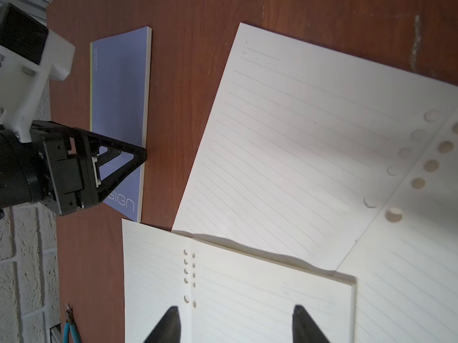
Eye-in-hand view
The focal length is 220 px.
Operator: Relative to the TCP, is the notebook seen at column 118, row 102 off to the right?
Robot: no
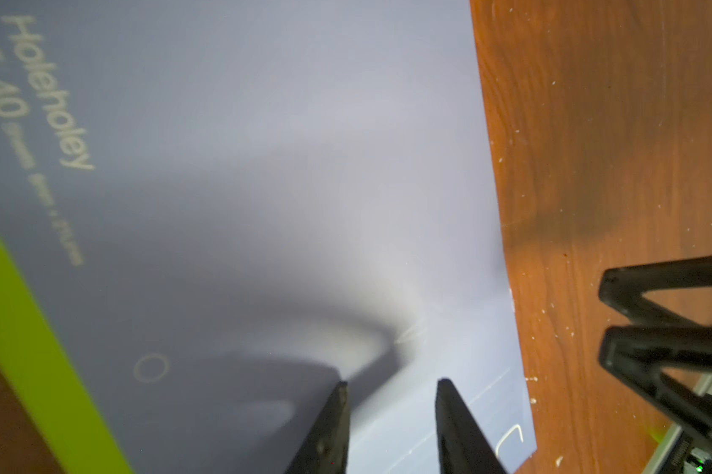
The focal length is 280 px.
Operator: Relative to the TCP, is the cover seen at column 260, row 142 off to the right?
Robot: no
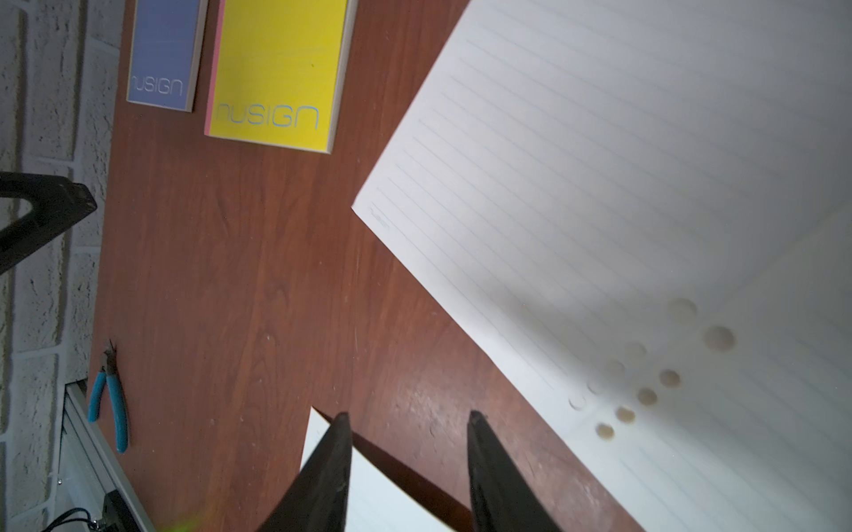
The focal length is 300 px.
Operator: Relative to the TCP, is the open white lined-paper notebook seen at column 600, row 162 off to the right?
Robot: yes
